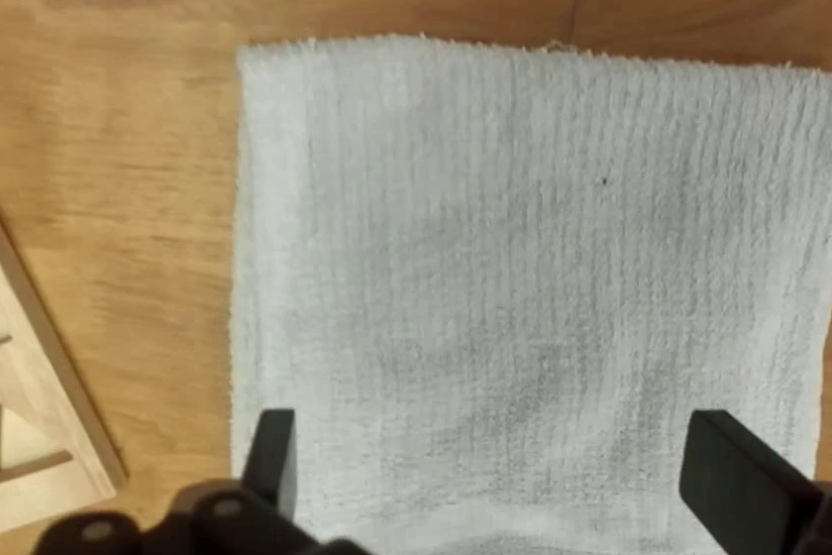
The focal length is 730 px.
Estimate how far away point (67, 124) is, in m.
0.24
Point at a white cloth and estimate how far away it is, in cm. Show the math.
Position in the image: (544, 224)
Edges: (233, 302), (822, 349)
Size in the image = sqrt((822 - 233)**2 + (349 - 302)**2) = 591 px
Physical size ~ 20.7 cm
Depth = focal length * physical size / size in the image = 730 * 20.7 / 591 = 25.6 cm
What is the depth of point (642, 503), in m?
0.28
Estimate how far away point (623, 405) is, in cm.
26.1
